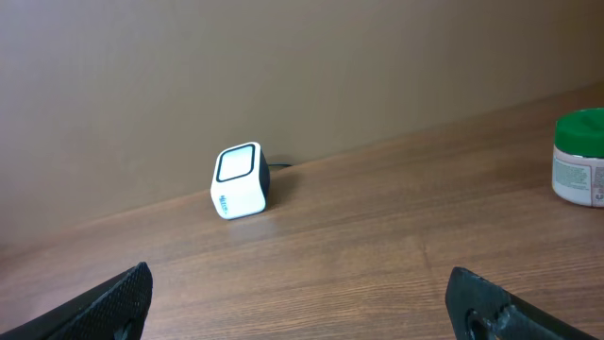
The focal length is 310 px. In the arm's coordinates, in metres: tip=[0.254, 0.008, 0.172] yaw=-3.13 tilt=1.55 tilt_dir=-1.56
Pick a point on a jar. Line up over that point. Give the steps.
Jar: pixel (578, 171)
Where the gripper would land: below the image
Offset right in the image: about 0.248 m
Offset up in the image: about 0.204 m
Image right, in the arm's axes = (cos(yaw), sin(yaw)) = (cos(-3.13), sin(-3.13)) = (-1.000, -0.012)
Image up, in the arm's axes = (-sin(yaw), cos(yaw)) = (0.012, -1.000)
Move = offset right * image right + offset up * image up = 0.248 * (-1.000, -0.012) + 0.204 * (0.012, -1.000) = (-0.246, -0.207) m
New position = tip + move = (0.254, 0.008) + (-0.246, -0.207) = (0.008, -0.199) m
Distance to move = sqrt((-0.246)^2 + (-0.207)^2) = 0.322 m
Already lined up (within 0.02 m)? 0.322 >= 0.02, so no
